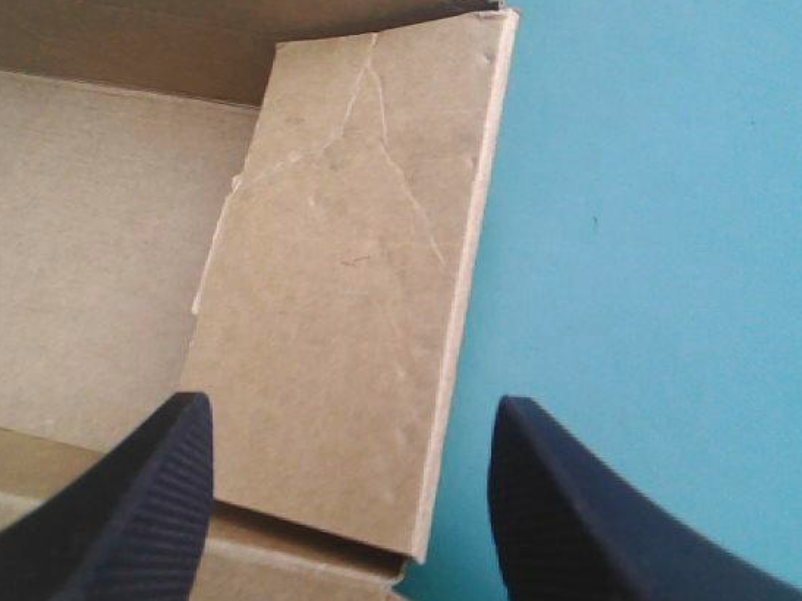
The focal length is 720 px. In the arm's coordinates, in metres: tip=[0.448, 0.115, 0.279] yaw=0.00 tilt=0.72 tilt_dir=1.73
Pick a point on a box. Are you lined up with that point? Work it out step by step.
Box: pixel (170, 175)
Going straight down, the gripper lands at: (386, 473)
Error right in the image ≈ -0.112 m
Error up in the image ≈ 0.143 m
Image right, in the arm's axes = (cos(yaw), sin(yaw)) = (cos(0.00), sin(0.00)) = (1.000, 0.000)
Image up, in the arm's axes = (-sin(yaw), cos(yaw)) = (0.000, 1.000)
Move = error right × image right + error up × image up = -0.112 × (1.000, 0.000) + 0.143 × (0.000, 1.000) = (-0.112, 0.143) m
Goal = tip + move = (0.448, 0.115) + (-0.112, 0.143) = (0.336, 0.258) m
Distance to move = √((-0.112)² + 0.143²) = 0.182 m
Lined up (within 0.02 m)? 0.182 ≥ 0.02, so no
